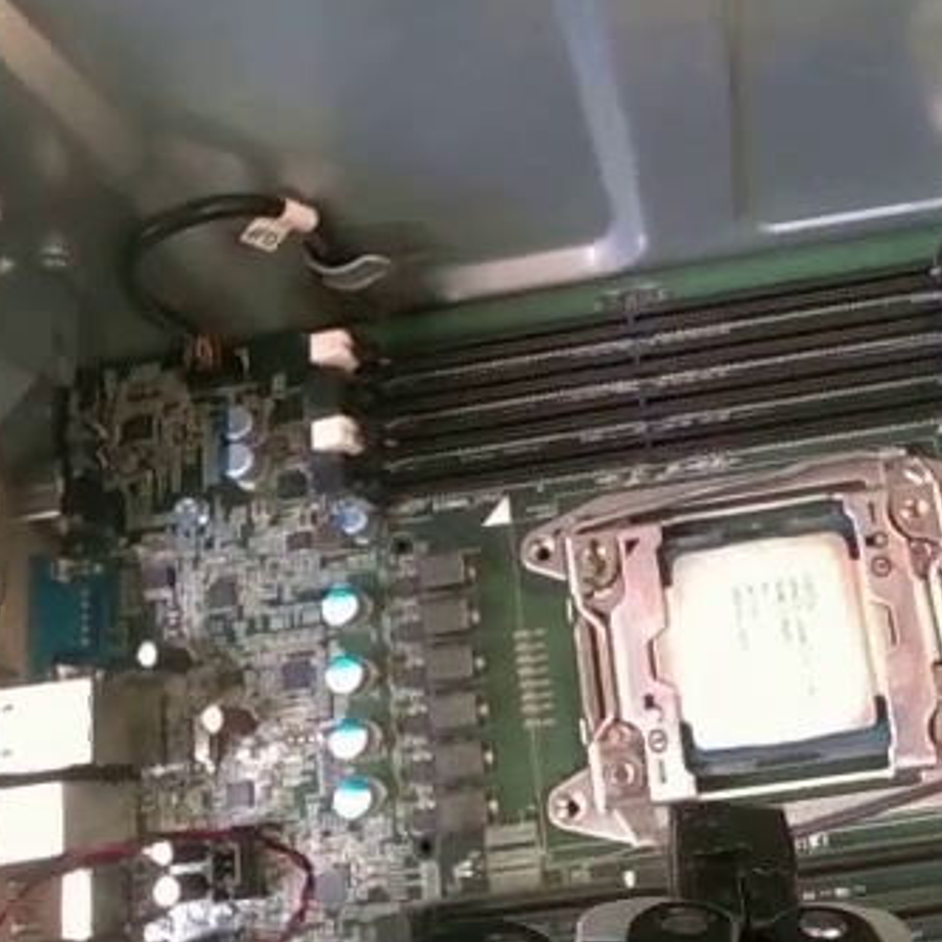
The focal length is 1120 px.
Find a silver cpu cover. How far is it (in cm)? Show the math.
Position in the image: (934, 637)
Edge pixels: (755, 476), (797, 793)
Size in the image = √((797 - 755)² + (793 - 476)²) = 320 px
Actual size ≈ 6.8 cm
Distance from the camera = focal length · actual size / size in the image = 1120 · 6.8 / 320 = 23.8 cm
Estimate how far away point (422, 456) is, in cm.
25.7
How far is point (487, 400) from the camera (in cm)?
25.8
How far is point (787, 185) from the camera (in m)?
0.24
